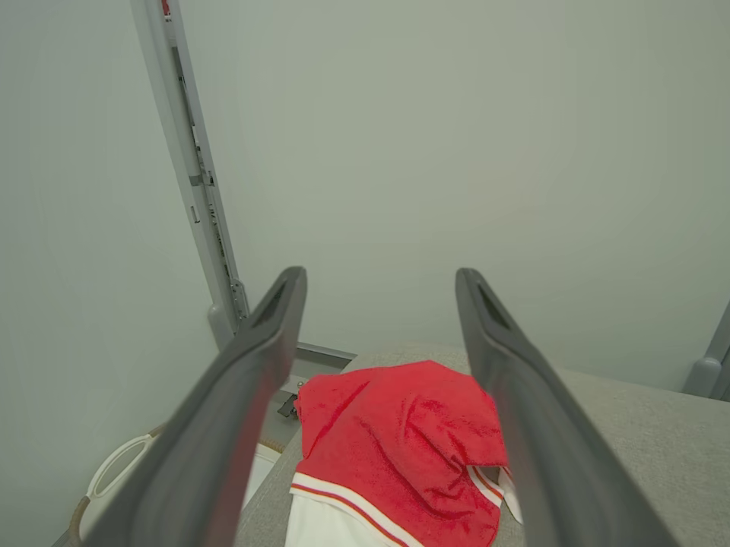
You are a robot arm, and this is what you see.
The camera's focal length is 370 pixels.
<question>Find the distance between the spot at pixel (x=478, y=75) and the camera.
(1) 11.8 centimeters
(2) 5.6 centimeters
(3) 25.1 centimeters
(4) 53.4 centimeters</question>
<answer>(4)</answer>
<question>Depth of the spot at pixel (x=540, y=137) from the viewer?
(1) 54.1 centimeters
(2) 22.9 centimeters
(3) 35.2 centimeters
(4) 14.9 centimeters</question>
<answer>(1)</answer>
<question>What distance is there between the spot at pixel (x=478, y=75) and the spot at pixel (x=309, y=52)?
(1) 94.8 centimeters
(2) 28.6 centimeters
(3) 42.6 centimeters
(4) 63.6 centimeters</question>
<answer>(2)</answer>
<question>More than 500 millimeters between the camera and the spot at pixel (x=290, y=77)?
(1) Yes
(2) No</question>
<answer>(1)</answer>
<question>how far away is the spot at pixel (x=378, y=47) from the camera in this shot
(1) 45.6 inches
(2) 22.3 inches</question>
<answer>(2)</answer>
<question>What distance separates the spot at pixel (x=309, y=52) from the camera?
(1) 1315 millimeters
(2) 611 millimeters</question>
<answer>(2)</answer>
